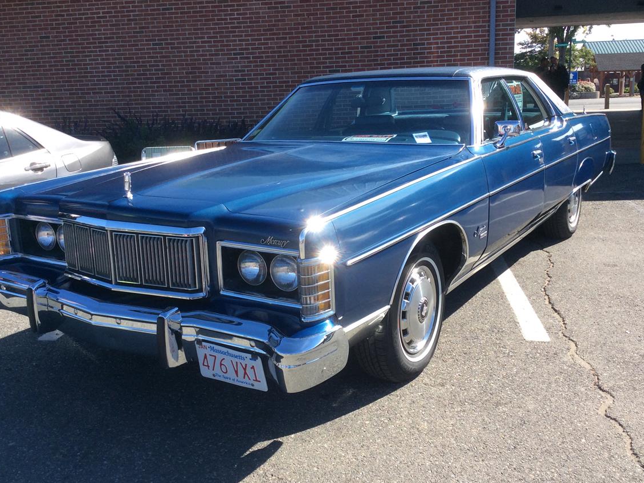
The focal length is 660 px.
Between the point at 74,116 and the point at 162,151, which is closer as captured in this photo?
the point at 162,151

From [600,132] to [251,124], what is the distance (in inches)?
224

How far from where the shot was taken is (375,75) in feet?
14.6

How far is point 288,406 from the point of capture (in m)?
3.26

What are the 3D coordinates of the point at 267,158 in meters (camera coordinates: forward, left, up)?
(3.85, 0.32, 0.49)

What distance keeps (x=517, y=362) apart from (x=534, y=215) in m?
1.54

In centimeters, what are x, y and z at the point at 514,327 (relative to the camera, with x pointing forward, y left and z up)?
(419, -122, -54)

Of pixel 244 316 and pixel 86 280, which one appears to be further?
pixel 86 280

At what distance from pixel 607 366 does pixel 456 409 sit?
1.00 meters

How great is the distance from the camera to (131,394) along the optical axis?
339 centimetres

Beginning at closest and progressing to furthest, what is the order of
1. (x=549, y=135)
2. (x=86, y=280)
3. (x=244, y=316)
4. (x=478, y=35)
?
(x=244, y=316) < (x=86, y=280) < (x=549, y=135) < (x=478, y=35)

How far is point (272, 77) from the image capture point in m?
10.3

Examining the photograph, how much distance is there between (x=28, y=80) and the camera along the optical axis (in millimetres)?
11057

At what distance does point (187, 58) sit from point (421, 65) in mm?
3686

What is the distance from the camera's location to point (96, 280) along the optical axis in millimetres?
3103

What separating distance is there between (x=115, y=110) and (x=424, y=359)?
8750 millimetres

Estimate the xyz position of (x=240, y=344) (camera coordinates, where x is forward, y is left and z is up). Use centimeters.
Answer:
(256, 32, -40)

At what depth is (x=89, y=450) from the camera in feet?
9.43

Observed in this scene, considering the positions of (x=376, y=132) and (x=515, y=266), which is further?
(x=515, y=266)

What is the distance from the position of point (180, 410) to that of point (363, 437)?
0.91 m

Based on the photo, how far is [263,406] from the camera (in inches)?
129

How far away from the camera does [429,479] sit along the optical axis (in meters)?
2.63

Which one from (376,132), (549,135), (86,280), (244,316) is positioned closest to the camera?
(244,316)
